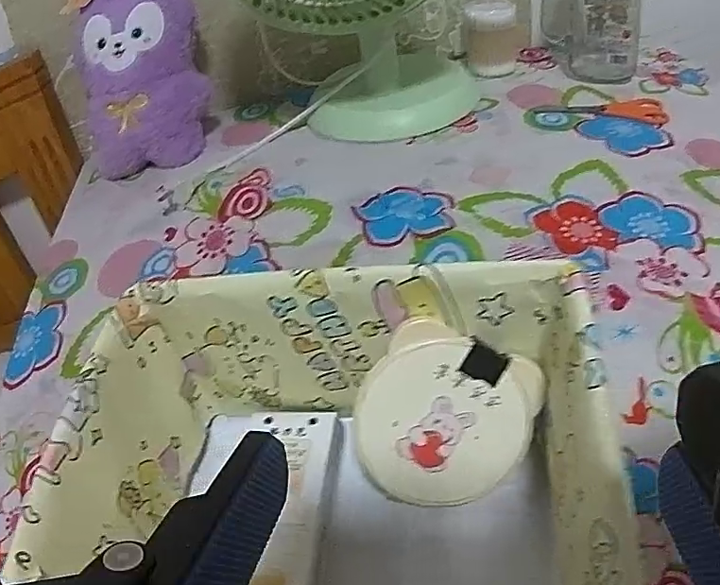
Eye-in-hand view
Seen from the camera, which is farther off, the yellow fabric box at pixel (595, 439) or the round cream case at pixel (439, 430)?
1: the yellow fabric box 2: the round cream case
2
distance from the yellow fabric box at pixel (595, 439) to point (109, 524)?
1: 307 mm 2: 514 mm 3: 183 mm 4: 109 mm
3
Estimate how far from the lens point (66, 324) is.
1: 1456 mm 2: 2774 mm 3: 764 mm 4: 401 mm
4
which one is more distant point (109, 524) or point (326, 474)
1: point (109, 524) 2: point (326, 474)
2
